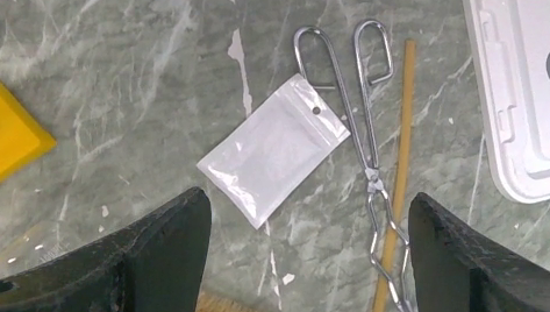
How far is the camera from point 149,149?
0.33 metres

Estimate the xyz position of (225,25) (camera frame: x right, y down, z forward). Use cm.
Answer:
(-3.3, -9.0, 34.8)

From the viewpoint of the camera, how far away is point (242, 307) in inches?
13.29

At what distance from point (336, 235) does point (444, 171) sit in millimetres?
104

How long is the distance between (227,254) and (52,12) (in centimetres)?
18.8

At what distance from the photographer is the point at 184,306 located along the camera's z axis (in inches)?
4.98

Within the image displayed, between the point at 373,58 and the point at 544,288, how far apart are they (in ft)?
1.04

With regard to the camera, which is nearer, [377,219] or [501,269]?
[501,269]

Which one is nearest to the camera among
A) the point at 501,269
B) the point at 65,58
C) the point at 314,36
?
the point at 501,269

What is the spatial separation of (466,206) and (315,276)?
0.14m

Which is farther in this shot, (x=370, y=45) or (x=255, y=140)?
(x=370, y=45)

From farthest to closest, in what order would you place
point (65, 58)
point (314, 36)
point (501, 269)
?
point (314, 36) > point (65, 58) > point (501, 269)

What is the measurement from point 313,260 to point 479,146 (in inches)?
6.59

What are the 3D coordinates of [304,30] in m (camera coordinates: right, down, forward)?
(0.022, -0.091, 0.362)

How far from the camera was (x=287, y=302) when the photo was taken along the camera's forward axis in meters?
0.35

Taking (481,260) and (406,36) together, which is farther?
(406,36)

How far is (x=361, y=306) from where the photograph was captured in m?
0.37

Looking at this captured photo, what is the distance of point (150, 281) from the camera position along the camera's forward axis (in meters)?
0.10

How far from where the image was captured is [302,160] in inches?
14.00

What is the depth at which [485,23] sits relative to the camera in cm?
38.7

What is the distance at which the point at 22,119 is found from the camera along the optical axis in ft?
0.99

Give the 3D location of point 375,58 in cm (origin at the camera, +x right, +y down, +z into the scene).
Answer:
(7.7, -7.4, 37.6)

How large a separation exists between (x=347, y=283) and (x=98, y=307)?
304mm
